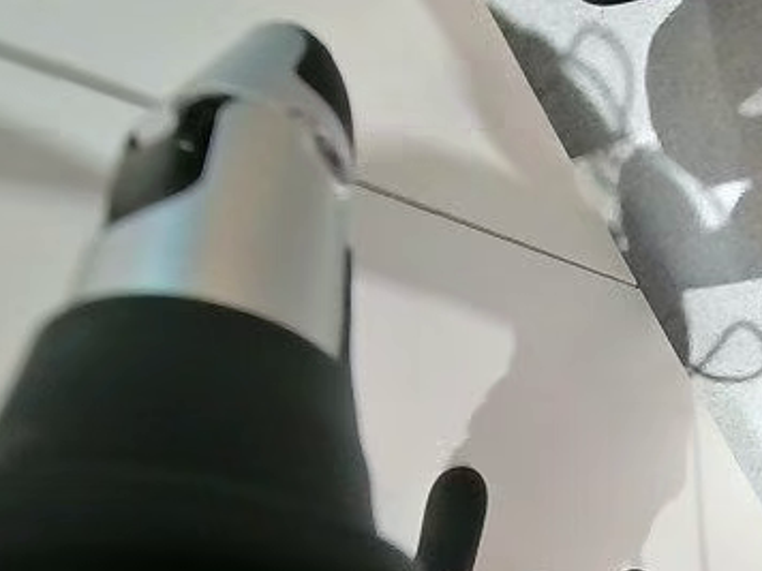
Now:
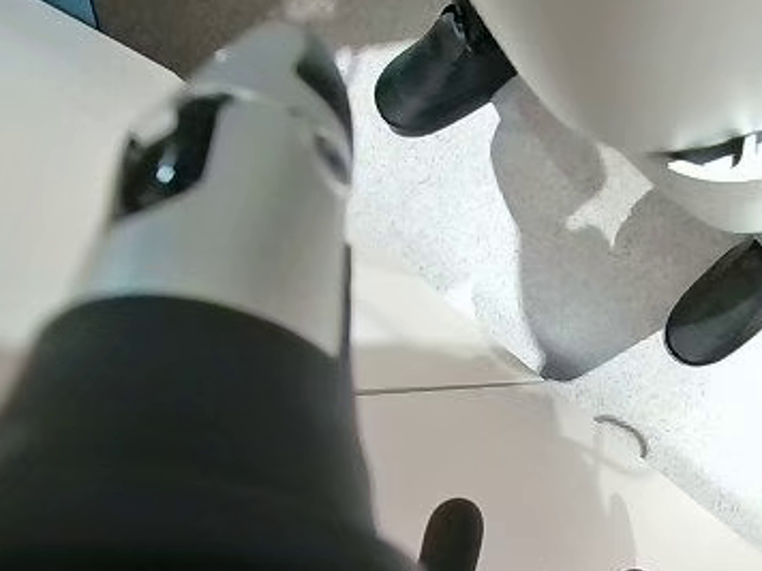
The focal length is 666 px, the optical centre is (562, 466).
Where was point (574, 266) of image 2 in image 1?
[715, 181]
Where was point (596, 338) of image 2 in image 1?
[705, 263]
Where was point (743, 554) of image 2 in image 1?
[753, 519]
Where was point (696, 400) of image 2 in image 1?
out of view
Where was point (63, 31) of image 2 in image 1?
out of view
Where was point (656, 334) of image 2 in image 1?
out of view
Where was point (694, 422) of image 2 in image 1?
out of view
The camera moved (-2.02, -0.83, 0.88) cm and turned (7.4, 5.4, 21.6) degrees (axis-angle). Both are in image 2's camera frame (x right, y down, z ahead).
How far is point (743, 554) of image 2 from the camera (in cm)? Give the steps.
Same point in image 1: (753, 519)
Lens distortion: small
With the camera's turn undone = (753, 519) rotated by (-7.4, -5.4, -21.6) degrees = (712, 540)
Shift in x = 712 - 743 = -31 px
Pixels from centre = 712 - 562 = 150 px
Depth = (focal length * move right - pixels from centre * move ahead) / shift = (666 * (-2.02) - 150 * 0.88) / (-31) = (-1345.32 - 132) / (-31) = -1477.32 / (-31) = 47.7 cm
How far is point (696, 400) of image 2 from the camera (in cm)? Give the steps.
Same point in image 1: out of view, so can't triangulate
Estimated depth ~ 60.7 cm
